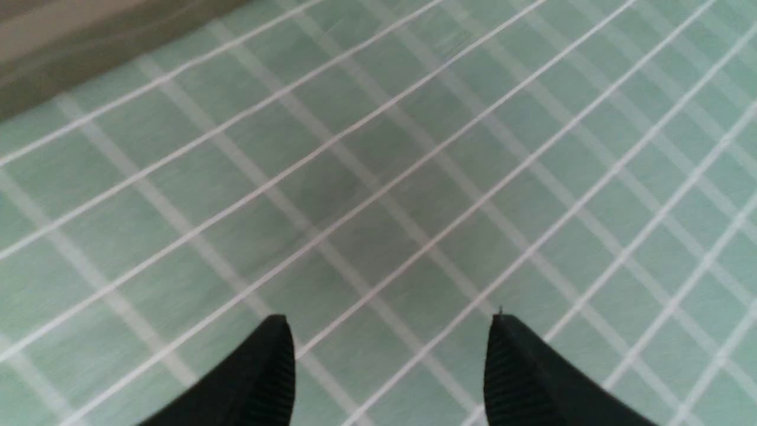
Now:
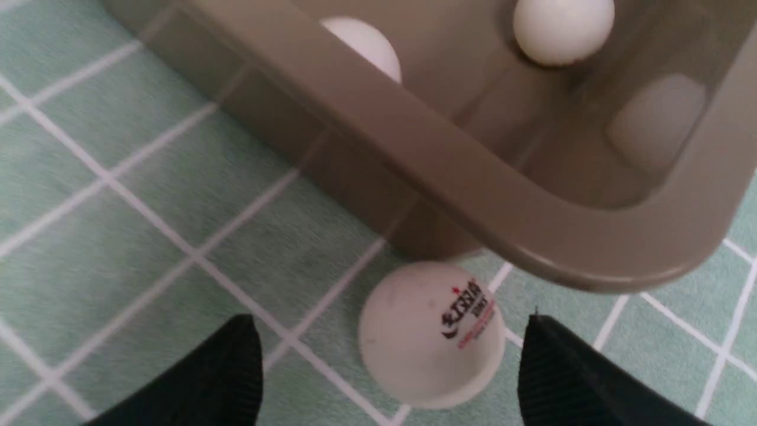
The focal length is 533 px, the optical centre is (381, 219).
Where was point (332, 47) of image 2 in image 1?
out of view
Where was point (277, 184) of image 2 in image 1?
out of view
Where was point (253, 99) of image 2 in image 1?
out of view
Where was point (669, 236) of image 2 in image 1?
out of view
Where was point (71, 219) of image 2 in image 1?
out of view
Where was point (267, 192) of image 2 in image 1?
out of view
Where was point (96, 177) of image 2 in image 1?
out of view
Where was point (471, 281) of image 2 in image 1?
out of view
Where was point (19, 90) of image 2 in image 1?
out of view
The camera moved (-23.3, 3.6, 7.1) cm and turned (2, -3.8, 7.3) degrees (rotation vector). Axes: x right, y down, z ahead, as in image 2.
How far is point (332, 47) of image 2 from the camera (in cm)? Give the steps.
Same point in image 1: out of view, so can't triangulate
Depth ~ 10.9 cm
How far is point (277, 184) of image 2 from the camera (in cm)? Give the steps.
Same point in image 1: out of view, so can't triangulate
Depth ~ 19.3 cm
